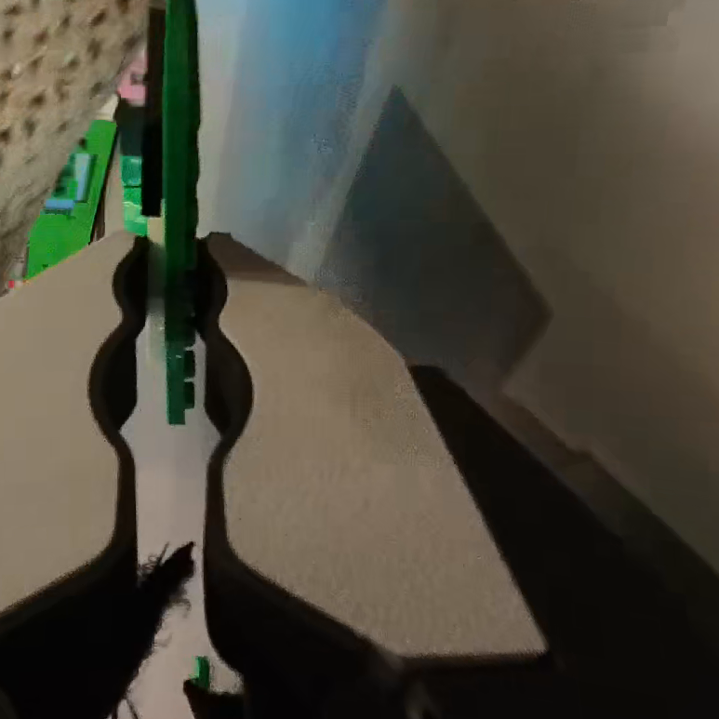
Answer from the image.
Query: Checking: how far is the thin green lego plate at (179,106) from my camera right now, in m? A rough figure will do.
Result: 0.10 m
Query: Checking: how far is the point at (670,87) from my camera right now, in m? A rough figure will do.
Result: 0.10 m
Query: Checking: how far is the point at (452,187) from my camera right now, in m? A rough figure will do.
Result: 0.14 m
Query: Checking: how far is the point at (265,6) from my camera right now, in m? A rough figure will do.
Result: 0.23 m
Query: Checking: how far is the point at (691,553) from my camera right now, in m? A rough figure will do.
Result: 0.10 m
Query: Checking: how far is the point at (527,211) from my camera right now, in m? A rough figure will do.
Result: 0.12 m
